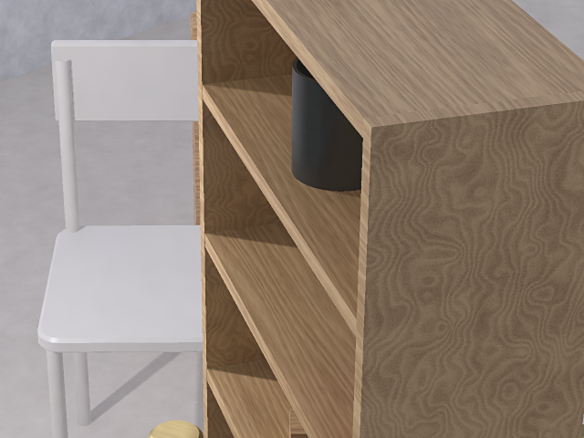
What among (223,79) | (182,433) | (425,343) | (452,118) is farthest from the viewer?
(182,433)

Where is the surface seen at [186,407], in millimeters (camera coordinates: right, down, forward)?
(-223, 399, 3480)

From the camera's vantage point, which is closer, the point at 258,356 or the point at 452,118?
the point at 452,118

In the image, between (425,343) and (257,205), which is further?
(257,205)

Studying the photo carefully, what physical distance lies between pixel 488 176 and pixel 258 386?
0.563m

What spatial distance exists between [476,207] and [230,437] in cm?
64.1

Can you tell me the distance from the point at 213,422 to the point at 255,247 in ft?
0.729

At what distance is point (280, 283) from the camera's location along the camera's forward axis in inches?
57.41

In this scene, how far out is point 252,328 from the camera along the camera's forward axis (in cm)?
140.9

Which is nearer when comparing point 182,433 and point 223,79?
point 223,79

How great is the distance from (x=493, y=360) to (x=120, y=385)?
96.99 inches

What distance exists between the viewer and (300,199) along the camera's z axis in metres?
1.274

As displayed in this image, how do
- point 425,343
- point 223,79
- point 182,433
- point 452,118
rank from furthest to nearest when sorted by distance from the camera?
point 182,433, point 223,79, point 425,343, point 452,118

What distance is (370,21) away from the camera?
1.193 meters

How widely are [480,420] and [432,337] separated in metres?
0.088

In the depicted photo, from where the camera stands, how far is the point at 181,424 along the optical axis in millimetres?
1581

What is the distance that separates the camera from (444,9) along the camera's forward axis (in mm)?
1216

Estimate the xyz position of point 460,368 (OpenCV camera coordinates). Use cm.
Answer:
(11.8, 10.4, 114.7)

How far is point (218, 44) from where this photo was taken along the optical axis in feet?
4.761

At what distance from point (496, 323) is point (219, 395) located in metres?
0.492

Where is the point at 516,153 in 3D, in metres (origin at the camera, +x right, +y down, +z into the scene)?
(0.147, -0.043, 1.077)

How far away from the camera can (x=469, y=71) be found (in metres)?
1.115

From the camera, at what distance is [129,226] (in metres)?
3.221
